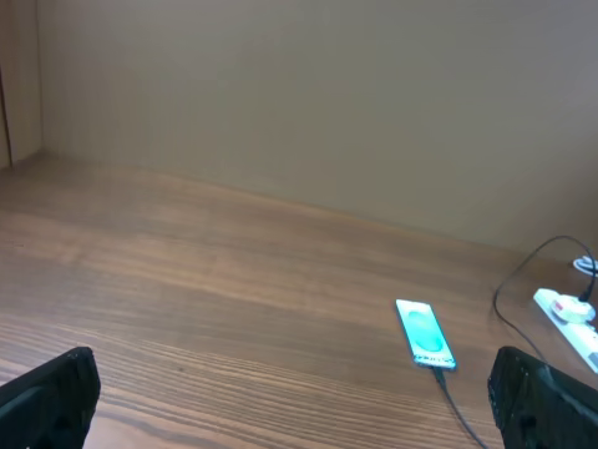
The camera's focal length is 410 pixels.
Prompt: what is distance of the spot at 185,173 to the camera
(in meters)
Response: Approximately 0.955 m.

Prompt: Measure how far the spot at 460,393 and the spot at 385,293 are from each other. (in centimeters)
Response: Around 21.7 cm.

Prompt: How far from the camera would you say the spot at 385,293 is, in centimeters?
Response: That's 74.8 cm.

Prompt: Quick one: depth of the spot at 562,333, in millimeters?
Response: It's about 770 mm away.

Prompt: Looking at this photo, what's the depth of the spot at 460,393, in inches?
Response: 22.8 in or so.

